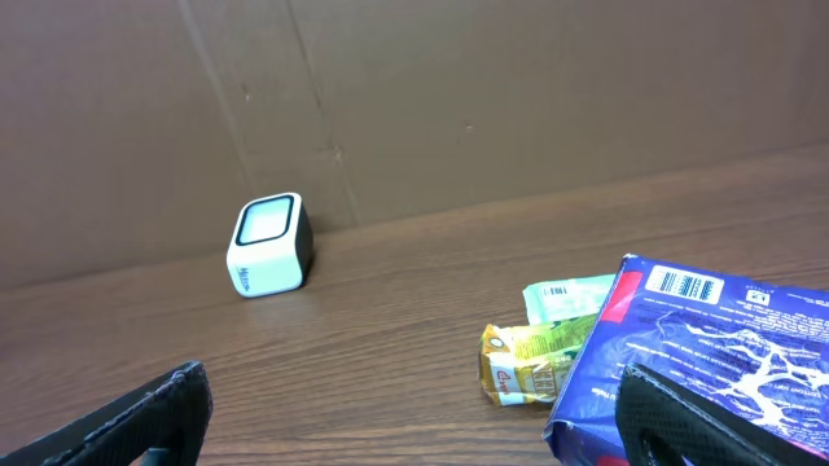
How far away along the pointing direction is the white barcode at 675,282 from the gripper fingertips?
(A) 0.186 m (B) 0.118 m
B
am i left of the white barcode at 675,282
(A) No (B) Yes
B
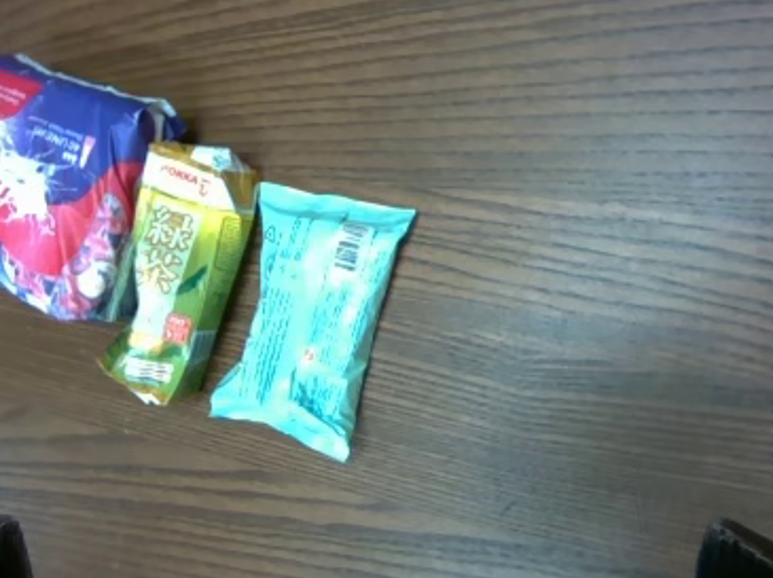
How far away along the pointing direction is the barcode at 352,231 from the gripper fingertips?
(A) 0.801 m (B) 0.455 m (C) 0.259 m (D) 1.410 m
C
